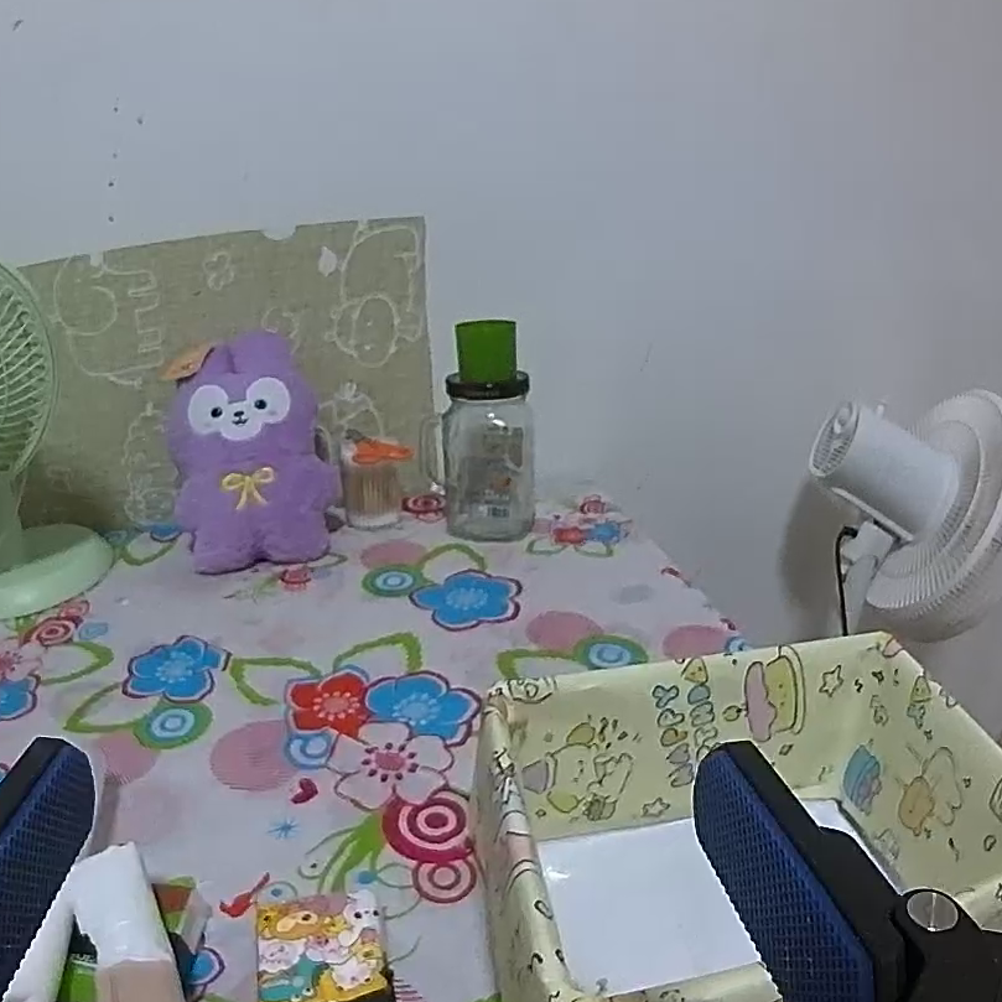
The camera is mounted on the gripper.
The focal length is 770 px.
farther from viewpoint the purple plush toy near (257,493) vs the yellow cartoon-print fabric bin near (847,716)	The purple plush toy
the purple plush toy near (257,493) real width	13 centimeters
